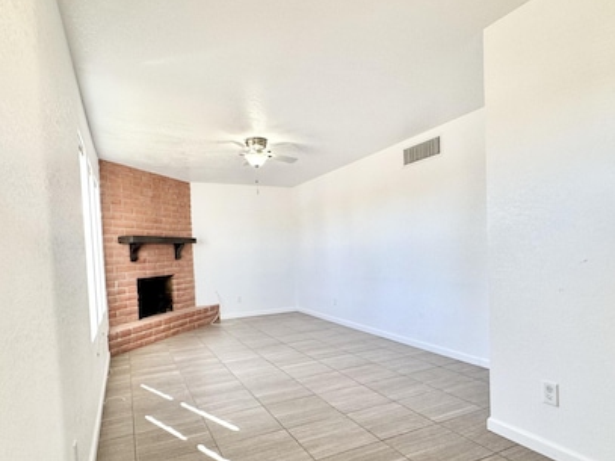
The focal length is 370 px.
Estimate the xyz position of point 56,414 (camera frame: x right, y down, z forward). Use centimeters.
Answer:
(-91, 68, 132)

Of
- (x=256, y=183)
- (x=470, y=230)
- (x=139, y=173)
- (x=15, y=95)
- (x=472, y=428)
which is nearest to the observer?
(x=15, y=95)

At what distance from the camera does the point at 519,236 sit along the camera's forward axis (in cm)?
217

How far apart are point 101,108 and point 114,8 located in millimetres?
1459

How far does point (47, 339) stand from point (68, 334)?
424mm

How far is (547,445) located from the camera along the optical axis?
1964 millimetres

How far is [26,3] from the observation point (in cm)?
135

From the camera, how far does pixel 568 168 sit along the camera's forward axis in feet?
6.39

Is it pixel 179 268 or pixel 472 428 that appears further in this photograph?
pixel 179 268

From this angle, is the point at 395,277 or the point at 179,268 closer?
the point at 395,277

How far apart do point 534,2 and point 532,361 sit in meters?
1.98

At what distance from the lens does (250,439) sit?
234cm

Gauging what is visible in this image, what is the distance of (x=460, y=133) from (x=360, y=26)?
6.55ft

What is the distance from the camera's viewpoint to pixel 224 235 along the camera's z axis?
6819mm

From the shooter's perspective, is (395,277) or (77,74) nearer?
(77,74)

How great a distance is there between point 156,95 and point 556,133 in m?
2.77

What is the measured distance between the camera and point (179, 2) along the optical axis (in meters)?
2.03

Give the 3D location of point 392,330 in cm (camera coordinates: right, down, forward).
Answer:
(113, 135, 483)

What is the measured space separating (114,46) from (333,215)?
4116 millimetres

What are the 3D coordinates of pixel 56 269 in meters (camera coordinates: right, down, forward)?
(-1.01, 0.17, 1.52)

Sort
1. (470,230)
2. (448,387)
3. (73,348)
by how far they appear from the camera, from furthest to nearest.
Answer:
(470,230), (448,387), (73,348)

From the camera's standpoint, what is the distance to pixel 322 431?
2.40m

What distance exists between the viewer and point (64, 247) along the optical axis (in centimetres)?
170
